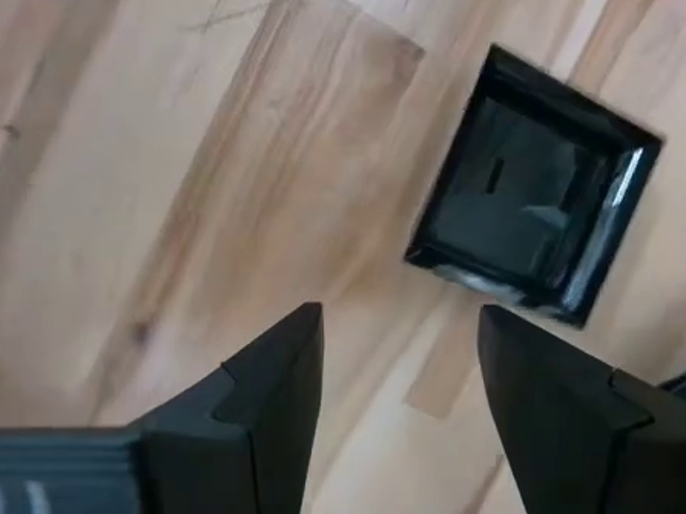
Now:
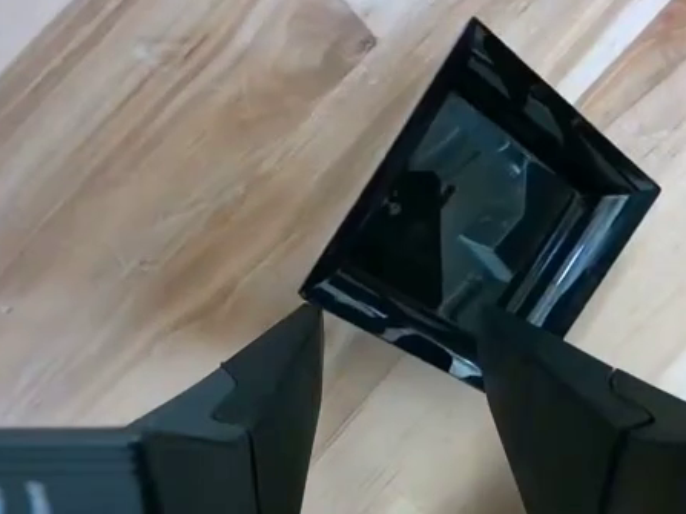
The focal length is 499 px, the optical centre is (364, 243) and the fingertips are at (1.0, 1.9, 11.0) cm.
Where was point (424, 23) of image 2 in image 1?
[454, 26]
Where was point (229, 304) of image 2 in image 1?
[375, 269]
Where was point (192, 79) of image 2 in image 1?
[310, 117]
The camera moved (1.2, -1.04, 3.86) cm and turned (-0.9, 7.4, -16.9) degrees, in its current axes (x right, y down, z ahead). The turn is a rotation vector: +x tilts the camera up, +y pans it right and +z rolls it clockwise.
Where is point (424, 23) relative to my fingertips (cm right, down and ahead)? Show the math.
Match in image 1: (454, 26)
Lens distortion: small, but the parallax is too slight for a reliable depth
Depth ≈ 10.6 cm
Right of the camera = (x - centre x) * depth / focal length = (424 - 364) * 10.6 / 499 = 1.3 cm
Down from the camera = (y - centre y) * depth / focal length = (23 - 243) * 10.6 / 499 = -4.7 cm
Offset = (right, down, depth) - fingertips = (1.3, -4.7, 10.6) - (1.0, 1.9, 11.0) = (0.3, -6.6, -0.4) cm
Is that point where the fingertips would close? no
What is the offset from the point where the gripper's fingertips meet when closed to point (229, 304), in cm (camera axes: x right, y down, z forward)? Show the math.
Match in image 1: (375, 269)
Lens distortion: small
Without the rotation = (375, 269) rotated by (0.9, -7.4, 16.9) degrees = (304, 254)
Disparity in x = 304 - 229 = 75 px
Pixels from centre = 304 - 364 = -60 px
Depth = (focal length * move right - pixels from centre * move ahead) / disparity = (499 * 1.2 - (-60) * 3.86) / 75 = (598.8 - (-231.6)) / 75 = 830.4 / 75 = 11.1 cm
Right of the camera = (x - centre x) * depth / focal length = (229 - 364) * 11.1 / 499 = -3.0 cm
Down from the camera = (y - centre y) * depth / focal length = (304 - 243) * 11.1 / 499 = 1.4 cm
Offset = (right, down, depth) - fingertips = (-3.0, 1.4, 11.1) - (1.0, 1.9, 11.0) = (-4.0, -0.5, 0.1) cm
Is that point where the fingertips would close? maybe
